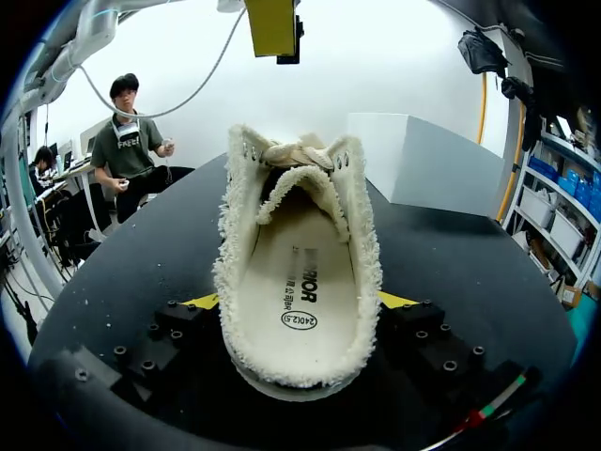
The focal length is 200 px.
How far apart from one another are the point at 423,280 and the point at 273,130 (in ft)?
4.82

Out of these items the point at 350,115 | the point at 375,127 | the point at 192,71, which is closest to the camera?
the point at 375,127

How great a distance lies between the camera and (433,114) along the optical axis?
1168mm

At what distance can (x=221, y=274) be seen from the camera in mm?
73

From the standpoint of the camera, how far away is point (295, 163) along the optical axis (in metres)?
0.18

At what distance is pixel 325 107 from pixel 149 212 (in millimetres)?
1394

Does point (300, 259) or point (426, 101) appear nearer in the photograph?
point (300, 259)

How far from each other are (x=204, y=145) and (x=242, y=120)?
0.39 meters

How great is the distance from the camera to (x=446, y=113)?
1.14 metres

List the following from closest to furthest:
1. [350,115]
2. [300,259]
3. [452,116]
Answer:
[300,259] < [350,115] < [452,116]

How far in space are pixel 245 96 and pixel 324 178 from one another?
149.4cm

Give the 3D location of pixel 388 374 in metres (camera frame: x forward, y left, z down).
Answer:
(0.076, -0.047, 0.081)

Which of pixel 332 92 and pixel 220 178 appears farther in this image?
pixel 332 92

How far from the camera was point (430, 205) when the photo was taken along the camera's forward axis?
0.952 feet

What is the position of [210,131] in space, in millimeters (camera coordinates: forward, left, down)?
(1344, 729, -746)

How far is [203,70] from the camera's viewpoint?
1.05 m

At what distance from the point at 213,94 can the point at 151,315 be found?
162.8cm

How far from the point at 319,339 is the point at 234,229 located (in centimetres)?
6.4

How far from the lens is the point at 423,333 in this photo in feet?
0.21

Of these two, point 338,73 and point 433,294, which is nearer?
point 433,294

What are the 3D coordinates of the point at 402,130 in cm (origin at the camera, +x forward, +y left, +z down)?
(24.0, -14.8, -13.8)

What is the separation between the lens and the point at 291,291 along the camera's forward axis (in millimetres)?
106

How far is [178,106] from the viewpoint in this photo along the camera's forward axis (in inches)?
47.14
